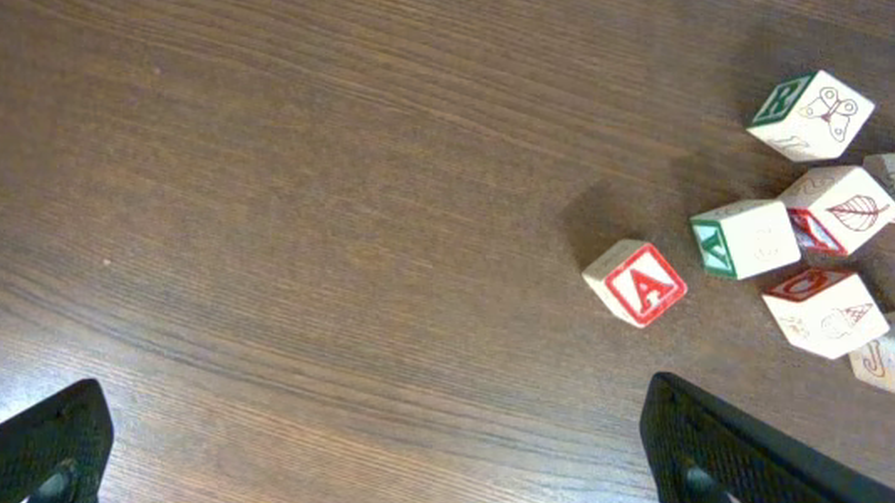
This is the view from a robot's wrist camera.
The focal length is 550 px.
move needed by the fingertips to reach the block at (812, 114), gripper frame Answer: right: 0.200m, up: 0.004m and forward: 0.174m
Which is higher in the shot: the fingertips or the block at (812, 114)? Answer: the block at (812, 114)
